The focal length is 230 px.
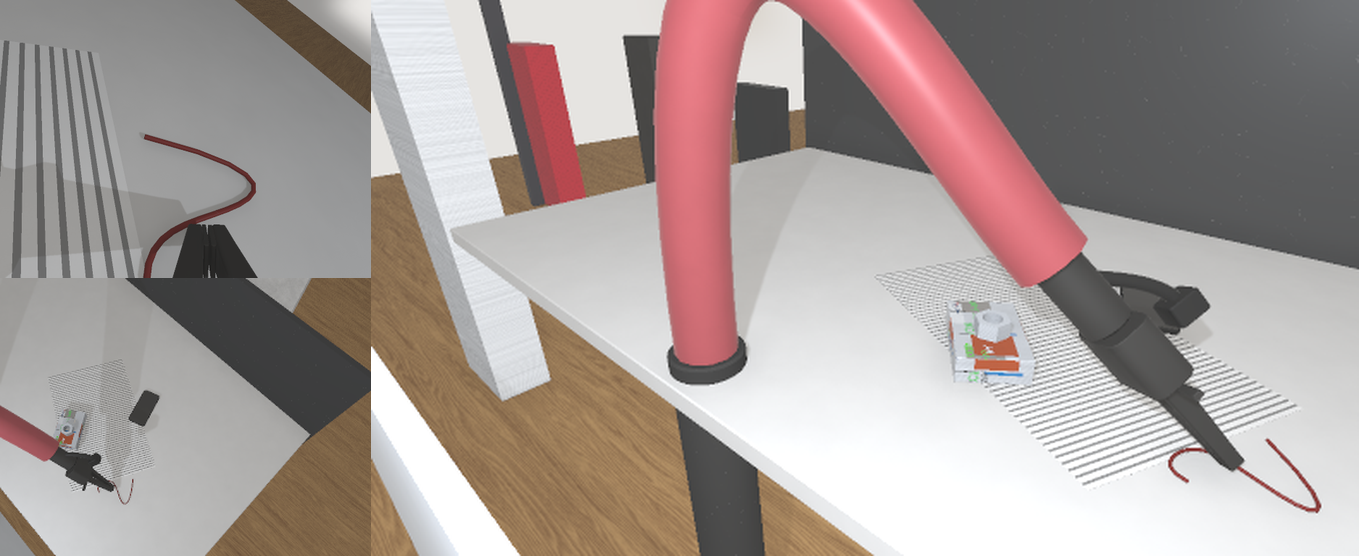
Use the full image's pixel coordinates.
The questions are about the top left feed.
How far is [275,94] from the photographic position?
0.28 m

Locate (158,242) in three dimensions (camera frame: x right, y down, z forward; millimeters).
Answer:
(-14, 55, 123)

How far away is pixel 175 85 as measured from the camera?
212 mm

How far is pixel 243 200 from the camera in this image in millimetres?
161

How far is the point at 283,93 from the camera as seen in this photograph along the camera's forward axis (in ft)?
0.94

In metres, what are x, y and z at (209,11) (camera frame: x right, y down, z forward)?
(0.036, -0.188, 0.345)

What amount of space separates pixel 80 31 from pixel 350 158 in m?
0.30

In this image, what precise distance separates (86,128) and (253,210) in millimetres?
126

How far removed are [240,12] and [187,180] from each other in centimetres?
35.2

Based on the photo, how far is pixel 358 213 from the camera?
0.686 feet

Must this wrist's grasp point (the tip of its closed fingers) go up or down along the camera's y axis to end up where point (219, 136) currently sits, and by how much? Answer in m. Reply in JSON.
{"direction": "up", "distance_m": 0.056}

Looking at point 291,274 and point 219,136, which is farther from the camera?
point 219,136

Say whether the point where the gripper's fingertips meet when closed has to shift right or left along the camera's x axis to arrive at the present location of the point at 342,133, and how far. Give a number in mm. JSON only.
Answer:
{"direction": "right", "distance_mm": 182}

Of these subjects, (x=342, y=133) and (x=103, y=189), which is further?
(x=342, y=133)

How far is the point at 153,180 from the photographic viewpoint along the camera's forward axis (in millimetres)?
148

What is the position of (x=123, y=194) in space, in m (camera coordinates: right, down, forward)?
(-0.036, 0.032, 0.134)

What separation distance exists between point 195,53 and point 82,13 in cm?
11.7

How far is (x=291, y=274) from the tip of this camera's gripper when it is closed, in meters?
0.07

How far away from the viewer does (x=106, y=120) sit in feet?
0.52

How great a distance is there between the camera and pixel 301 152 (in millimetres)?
229

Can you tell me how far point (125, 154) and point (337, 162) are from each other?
0.22 metres

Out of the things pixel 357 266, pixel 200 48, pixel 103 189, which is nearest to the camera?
pixel 103 189

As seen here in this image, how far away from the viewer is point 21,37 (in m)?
0.17

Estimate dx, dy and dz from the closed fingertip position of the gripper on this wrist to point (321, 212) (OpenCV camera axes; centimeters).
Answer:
(10.0, 0.7, 6.5)

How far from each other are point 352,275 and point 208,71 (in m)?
0.21

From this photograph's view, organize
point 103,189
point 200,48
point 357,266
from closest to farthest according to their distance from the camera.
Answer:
point 103,189
point 357,266
point 200,48

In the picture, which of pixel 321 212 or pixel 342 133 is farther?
pixel 342 133
